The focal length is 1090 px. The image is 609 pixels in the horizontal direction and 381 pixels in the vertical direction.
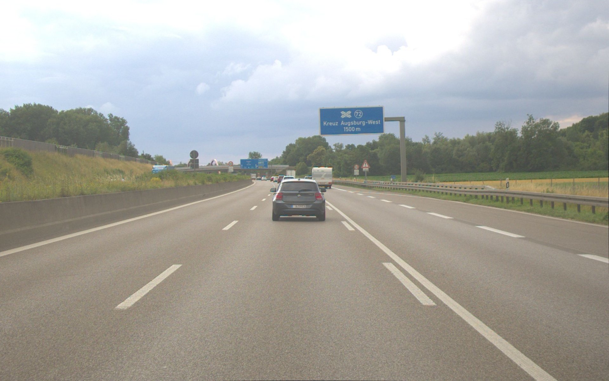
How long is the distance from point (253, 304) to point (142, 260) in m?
6.92

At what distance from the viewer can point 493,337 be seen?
402 inches

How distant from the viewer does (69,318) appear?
1153 centimetres

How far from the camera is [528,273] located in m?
16.9

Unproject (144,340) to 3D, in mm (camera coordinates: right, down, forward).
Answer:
(-1449, 1402, 9996)

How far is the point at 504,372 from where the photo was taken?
27.8 ft

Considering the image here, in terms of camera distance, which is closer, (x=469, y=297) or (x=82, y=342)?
(x=82, y=342)

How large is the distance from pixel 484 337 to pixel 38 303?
18.3 ft

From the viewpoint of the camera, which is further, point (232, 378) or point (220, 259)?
point (220, 259)

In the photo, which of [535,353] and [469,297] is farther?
[469,297]

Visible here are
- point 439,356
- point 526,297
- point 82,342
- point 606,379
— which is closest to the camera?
point 606,379

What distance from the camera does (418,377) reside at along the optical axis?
324 inches

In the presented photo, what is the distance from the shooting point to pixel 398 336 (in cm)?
1033

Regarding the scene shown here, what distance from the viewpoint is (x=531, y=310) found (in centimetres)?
1235

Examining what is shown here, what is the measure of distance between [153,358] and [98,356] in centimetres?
46

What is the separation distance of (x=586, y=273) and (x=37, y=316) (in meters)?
8.91

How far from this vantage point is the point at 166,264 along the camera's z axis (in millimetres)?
18302

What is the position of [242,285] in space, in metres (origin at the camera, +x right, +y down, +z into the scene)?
(-0.83, 1.35, 14.99)

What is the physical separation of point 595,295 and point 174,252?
952 centimetres

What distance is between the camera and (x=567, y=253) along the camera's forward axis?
2103 centimetres

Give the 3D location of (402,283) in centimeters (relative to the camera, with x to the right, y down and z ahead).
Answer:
(139, 135, 1516)

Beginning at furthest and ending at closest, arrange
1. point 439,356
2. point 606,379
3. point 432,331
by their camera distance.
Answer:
1. point 432,331
2. point 439,356
3. point 606,379

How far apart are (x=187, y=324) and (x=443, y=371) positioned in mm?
3528
